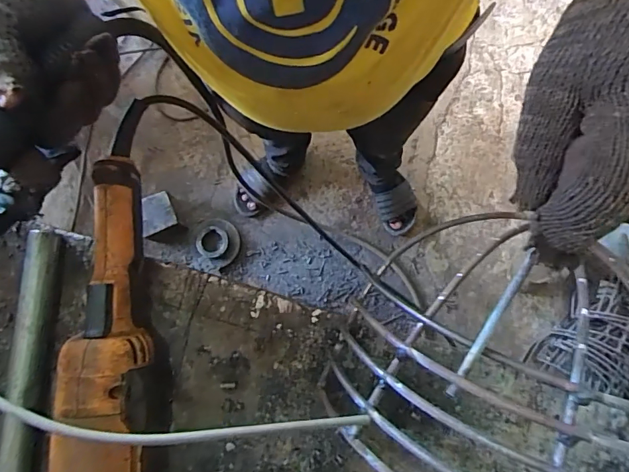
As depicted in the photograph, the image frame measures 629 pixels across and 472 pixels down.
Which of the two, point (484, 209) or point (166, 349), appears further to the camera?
point (484, 209)

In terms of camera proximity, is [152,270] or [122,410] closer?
[122,410]

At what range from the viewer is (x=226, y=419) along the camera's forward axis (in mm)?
352

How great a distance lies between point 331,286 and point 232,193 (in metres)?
0.381

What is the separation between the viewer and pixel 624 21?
16.2 centimetres

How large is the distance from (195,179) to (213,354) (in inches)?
38.58

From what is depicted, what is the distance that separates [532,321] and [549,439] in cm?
97.5

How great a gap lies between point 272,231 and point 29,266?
2.984 feet

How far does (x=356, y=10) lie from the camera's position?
9.95 inches

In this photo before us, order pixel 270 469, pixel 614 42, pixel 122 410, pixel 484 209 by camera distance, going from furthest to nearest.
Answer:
1. pixel 484 209
2. pixel 270 469
3. pixel 122 410
4. pixel 614 42

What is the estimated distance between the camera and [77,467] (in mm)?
284

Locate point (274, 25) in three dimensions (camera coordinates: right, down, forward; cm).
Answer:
(-2.4, -12.8, 26.4)

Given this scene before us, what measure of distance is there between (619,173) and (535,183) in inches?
1.68

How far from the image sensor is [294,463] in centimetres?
34.6

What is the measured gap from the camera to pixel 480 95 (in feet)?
4.178

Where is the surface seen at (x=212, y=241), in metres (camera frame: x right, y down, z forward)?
(-0.272, 0.012, 1.196)

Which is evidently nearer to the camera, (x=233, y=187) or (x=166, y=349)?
(x=166, y=349)

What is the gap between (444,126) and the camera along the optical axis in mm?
1272

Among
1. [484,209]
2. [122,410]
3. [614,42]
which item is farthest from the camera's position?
[484,209]

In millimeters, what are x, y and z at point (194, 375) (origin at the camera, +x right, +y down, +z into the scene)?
(-93, 107, 354)

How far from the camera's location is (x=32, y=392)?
1.115 feet

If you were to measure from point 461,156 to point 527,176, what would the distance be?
3.676 ft

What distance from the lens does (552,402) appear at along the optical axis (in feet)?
1.091
